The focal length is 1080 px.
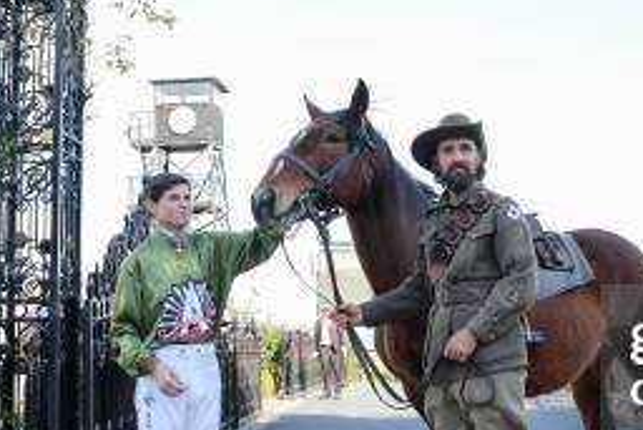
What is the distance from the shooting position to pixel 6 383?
850 centimetres

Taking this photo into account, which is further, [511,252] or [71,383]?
[71,383]

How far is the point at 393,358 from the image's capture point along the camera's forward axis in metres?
5.17

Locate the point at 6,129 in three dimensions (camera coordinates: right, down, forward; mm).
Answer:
(-2407, -664, 8748)

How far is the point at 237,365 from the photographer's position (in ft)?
53.7

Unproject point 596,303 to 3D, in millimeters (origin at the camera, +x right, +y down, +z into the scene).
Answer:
(1589, 511, 6145)

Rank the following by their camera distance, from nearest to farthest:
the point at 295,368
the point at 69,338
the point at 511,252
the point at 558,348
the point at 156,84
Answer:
1. the point at 511,252
2. the point at 558,348
3. the point at 69,338
4. the point at 295,368
5. the point at 156,84

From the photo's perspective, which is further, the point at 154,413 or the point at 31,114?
the point at 31,114

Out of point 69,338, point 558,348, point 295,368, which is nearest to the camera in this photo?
point 558,348

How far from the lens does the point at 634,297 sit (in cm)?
653

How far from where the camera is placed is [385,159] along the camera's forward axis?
17.1ft

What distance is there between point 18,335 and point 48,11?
8.48ft

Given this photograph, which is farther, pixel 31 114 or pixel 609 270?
pixel 31 114

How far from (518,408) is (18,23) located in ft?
19.5

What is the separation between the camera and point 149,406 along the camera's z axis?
16.2ft

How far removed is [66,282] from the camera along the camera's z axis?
28.2ft

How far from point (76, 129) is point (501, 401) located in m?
5.41

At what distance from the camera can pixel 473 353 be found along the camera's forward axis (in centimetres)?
446

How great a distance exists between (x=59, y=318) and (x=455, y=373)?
181 inches

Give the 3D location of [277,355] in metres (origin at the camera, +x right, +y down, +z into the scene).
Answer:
(-0.95, 3.16, 24.82)

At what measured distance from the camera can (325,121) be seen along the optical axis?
507cm

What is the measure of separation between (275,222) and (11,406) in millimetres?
4374

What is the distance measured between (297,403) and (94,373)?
15.0 meters
